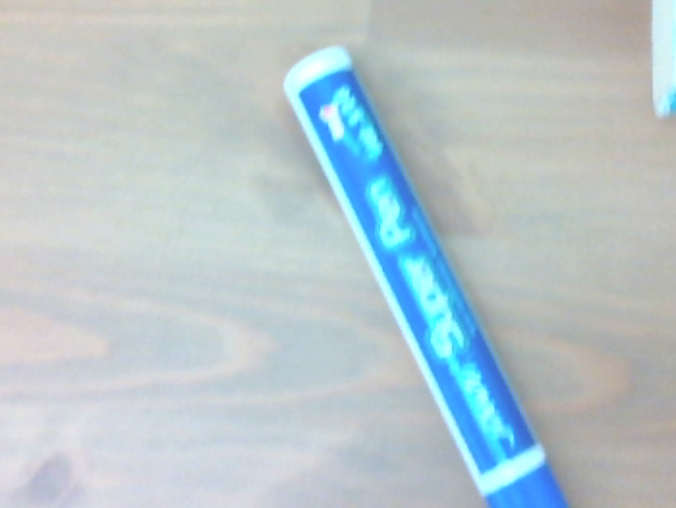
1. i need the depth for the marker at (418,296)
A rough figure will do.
11 inches
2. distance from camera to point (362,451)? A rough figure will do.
11 inches
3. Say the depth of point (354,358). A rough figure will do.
11 inches
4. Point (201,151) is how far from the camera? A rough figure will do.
12 inches
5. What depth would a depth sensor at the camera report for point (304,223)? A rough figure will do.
11 inches
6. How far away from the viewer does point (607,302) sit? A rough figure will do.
11 inches
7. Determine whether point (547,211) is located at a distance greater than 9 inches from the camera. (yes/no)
yes
